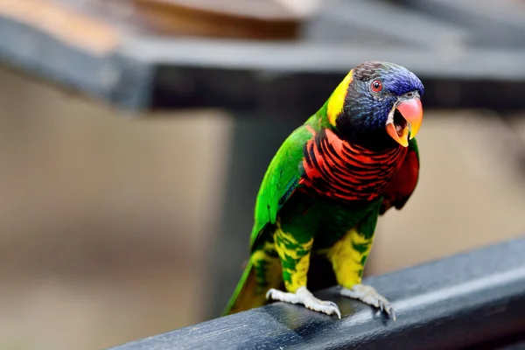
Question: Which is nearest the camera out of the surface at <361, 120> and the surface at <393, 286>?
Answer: the surface at <361, 120>

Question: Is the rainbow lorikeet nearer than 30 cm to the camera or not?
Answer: no

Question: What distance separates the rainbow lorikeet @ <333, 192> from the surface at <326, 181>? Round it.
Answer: 1 cm

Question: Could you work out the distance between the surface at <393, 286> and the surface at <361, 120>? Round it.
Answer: 14 cm

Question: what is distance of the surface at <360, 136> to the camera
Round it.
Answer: 57 cm

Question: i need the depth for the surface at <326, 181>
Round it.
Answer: 60 cm

